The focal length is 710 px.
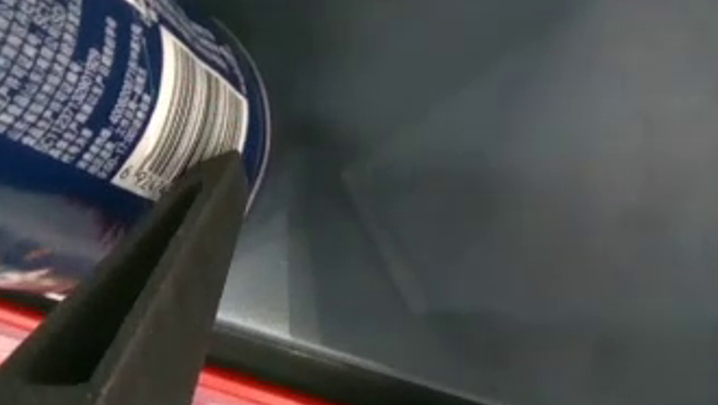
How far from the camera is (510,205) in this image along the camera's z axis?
0.139m

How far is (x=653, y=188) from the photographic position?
0.437 feet

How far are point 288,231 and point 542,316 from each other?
5.5cm

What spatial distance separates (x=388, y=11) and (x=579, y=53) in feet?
0.138

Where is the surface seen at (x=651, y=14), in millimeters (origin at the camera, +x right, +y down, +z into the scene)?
(60, -39, 139)

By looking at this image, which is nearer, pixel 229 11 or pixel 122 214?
pixel 122 214

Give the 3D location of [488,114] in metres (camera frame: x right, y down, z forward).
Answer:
(0.027, -0.018, 0.144)

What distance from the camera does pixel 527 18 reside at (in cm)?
14.6

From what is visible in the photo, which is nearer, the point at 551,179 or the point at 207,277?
the point at 207,277

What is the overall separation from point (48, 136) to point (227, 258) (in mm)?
34

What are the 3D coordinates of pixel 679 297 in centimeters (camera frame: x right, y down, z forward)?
(6.2, 1.8, 13.0)

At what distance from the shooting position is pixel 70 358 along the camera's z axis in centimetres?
8.6

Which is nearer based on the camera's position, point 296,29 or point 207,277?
point 207,277

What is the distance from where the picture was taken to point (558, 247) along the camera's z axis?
0.136 metres

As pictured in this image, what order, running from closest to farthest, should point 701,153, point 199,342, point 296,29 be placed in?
point 199,342, point 701,153, point 296,29

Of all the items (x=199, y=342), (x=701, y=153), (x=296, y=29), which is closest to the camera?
(x=199, y=342)

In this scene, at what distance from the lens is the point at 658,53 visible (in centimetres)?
13.7

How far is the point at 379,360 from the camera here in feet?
0.468

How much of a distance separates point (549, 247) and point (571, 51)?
0.041 m

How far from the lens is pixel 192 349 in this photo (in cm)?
10.3

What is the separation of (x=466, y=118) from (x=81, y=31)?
0.245 ft

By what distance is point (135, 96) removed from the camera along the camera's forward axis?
0.359ft

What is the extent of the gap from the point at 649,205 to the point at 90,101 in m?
0.099
